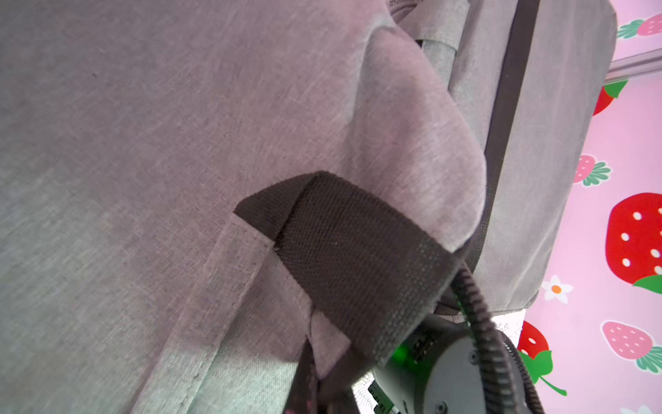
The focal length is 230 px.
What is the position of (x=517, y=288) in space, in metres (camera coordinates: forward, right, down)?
(0.317, 0.265, 0.097)

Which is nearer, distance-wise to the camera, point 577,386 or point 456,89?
point 456,89

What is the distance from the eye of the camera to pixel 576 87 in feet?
0.96

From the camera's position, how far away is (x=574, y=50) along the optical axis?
275 millimetres

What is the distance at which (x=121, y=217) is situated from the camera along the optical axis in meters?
0.08

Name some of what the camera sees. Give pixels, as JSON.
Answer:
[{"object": "black webbing strap", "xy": [351, 258]}]

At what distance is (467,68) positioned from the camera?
208 millimetres

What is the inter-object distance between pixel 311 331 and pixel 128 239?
0.07 meters

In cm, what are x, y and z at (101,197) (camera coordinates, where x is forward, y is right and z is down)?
(8.1, -7.8, -0.5)

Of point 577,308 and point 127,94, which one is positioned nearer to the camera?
point 127,94

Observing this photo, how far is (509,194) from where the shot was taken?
26.6 cm

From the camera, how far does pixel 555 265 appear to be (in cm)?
57.4

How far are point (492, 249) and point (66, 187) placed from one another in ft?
1.14

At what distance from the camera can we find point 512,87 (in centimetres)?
23.5

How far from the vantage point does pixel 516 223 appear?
285 millimetres

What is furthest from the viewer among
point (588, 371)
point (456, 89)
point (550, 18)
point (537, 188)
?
point (588, 371)

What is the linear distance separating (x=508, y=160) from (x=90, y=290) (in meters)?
0.34
